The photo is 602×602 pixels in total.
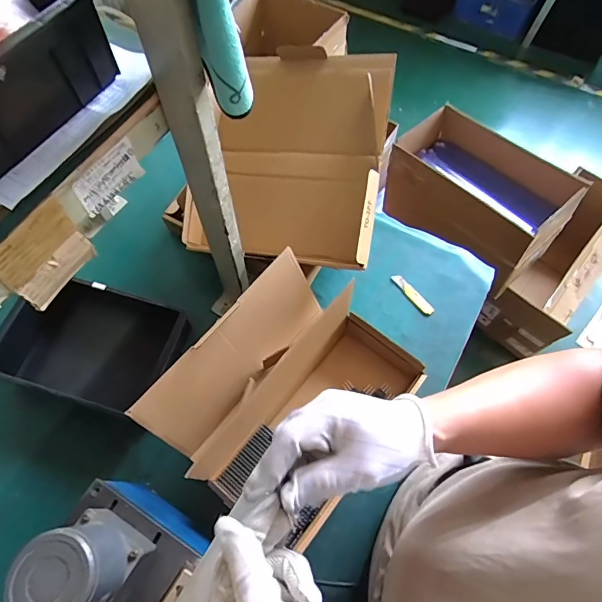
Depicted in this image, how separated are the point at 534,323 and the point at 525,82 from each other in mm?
1696

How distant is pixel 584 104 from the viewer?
7.383ft

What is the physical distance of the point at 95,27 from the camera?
36.8 cm

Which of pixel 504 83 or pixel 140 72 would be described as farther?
pixel 504 83

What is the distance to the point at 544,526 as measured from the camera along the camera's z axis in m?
0.300

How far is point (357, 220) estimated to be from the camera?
0.734 meters

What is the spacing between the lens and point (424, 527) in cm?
40.9

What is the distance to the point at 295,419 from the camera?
314 mm

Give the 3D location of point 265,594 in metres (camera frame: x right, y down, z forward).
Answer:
(-0.022, 0.182, 0.256)

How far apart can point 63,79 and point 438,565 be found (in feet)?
1.748

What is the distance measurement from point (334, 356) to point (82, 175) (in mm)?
446

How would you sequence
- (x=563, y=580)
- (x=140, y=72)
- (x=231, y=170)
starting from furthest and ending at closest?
(x=231, y=170) → (x=140, y=72) → (x=563, y=580)

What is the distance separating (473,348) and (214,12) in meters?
1.453

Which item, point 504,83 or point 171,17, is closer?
point 171,17

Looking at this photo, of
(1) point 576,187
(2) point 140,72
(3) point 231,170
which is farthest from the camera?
(1) point 576,187

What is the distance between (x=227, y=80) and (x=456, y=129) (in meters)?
1.101

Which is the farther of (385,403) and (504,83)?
(504,83)

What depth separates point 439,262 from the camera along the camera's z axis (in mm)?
879

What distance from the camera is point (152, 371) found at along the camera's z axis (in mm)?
793

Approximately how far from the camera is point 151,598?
17.90 inches

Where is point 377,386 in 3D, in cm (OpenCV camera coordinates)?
(12.6, 14.2, 68.3)

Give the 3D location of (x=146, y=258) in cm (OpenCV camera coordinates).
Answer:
(-33.5, -9.2, 89.3)

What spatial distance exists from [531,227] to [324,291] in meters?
0.719
